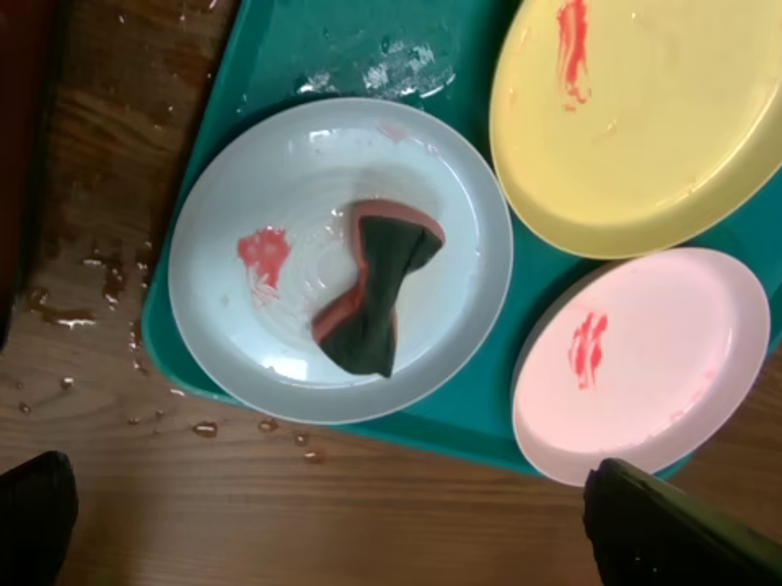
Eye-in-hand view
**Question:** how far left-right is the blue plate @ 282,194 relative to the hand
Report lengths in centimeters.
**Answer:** It comes to 2.6 centimeters left.

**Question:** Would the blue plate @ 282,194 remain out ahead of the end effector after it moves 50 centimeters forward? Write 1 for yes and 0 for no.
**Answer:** 0

